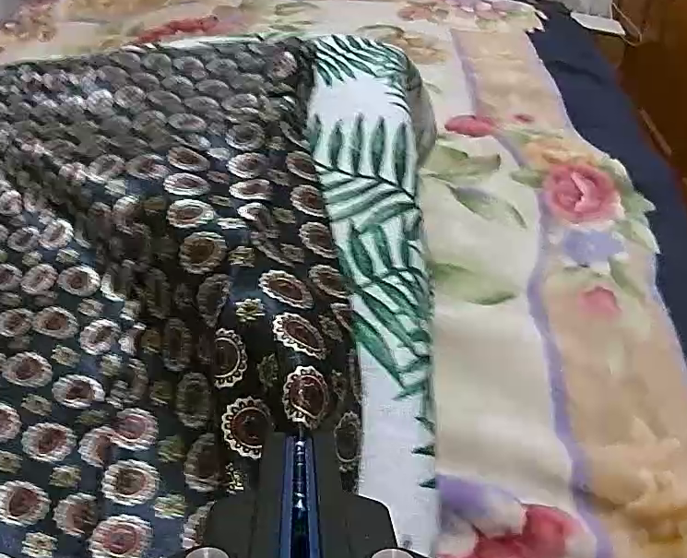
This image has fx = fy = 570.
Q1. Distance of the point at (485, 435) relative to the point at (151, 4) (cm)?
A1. Roughly 120.9cm

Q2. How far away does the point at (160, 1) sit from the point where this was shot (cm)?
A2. Roughly 120.6cm

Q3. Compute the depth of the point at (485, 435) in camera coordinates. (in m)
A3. Roughly 0.463m

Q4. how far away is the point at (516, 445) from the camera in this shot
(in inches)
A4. Roughly 17.9in

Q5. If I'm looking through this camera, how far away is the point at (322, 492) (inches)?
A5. Roughly 3.8in

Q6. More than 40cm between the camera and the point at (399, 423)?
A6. No

